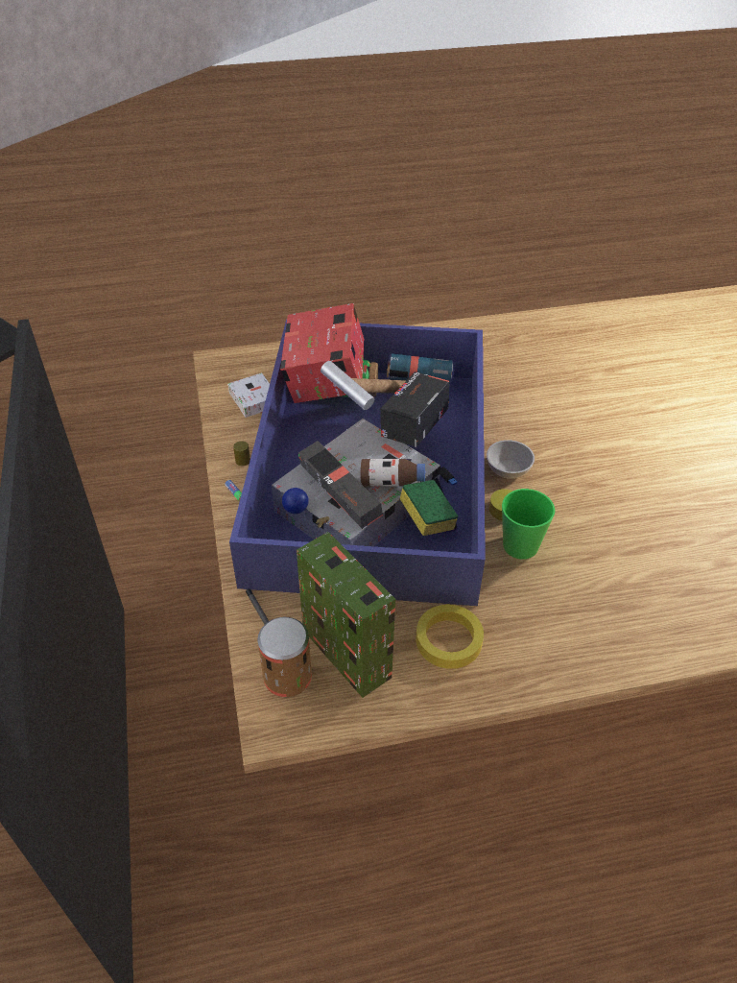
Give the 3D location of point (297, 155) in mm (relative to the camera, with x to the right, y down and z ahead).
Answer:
(-361, -1716, 4461)

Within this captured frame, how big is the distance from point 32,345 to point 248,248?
2.215m

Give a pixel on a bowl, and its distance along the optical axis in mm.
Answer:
(510, 459), 1666 mm

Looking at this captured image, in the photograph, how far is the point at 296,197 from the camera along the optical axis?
4.163m

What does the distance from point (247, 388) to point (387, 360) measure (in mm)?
297

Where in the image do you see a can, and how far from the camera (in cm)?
[285,657], 123.6 cm

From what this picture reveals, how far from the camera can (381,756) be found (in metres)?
2.184

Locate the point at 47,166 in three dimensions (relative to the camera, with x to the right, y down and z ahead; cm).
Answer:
(-160.6, -162.5, 436.4)

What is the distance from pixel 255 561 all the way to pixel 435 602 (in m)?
0.302

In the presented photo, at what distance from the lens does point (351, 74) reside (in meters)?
5.204

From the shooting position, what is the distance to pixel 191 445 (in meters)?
2.963

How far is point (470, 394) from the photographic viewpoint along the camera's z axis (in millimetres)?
1803

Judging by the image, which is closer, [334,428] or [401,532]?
[401,532]

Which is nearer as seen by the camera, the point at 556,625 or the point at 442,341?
the point at 556,625

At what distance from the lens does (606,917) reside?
6.315ft

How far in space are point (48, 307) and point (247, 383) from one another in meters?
2.090

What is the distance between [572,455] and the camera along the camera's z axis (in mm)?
1683

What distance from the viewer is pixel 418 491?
147.7 centimetres
